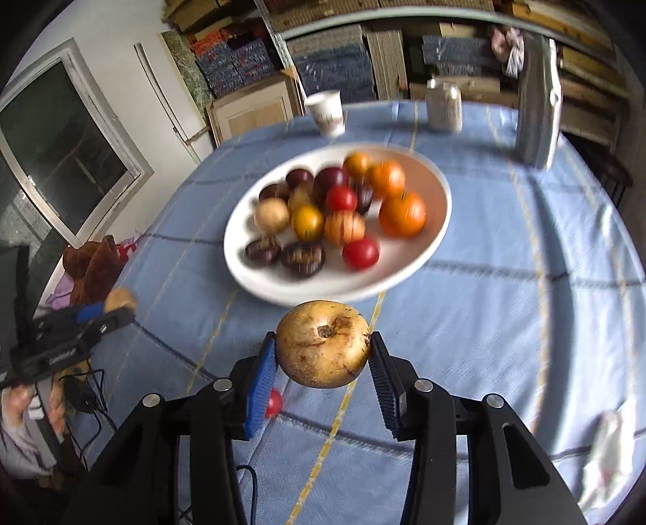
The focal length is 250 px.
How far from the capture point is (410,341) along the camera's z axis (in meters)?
0.187

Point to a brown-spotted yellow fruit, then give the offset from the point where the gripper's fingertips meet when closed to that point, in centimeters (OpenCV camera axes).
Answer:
(323,347), offset (-0.2, -0.5, -2.4)

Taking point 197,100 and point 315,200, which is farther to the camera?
point 197,100

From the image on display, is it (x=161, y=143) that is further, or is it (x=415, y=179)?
(x=161, y=143)

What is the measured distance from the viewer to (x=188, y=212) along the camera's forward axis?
16.89 inches

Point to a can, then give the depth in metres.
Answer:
[444,105], 0.304 metres

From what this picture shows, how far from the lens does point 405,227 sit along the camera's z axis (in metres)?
0.215

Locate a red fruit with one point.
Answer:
(275, 402)

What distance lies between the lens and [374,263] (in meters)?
0.212

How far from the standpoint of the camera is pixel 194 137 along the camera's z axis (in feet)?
4.065

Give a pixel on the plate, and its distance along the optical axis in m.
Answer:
(259, 279), 0.241 m

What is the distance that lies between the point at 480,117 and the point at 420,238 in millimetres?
389

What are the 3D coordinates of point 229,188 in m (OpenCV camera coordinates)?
(-0.182, -0.167, 0.433)

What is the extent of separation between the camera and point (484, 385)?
14.6 cm

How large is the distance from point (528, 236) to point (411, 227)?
0.142 m

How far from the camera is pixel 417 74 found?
903mm

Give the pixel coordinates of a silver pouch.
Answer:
[539, 121]

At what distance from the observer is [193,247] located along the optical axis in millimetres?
355

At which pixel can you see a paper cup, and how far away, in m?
[327,111], 0.398 m

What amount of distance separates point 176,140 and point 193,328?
1444 mm

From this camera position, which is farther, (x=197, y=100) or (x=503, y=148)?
(x=197, y=100)

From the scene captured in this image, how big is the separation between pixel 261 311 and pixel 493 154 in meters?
0.401

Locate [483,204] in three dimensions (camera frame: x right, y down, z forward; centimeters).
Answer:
(18.7, -8.4, 24.1)
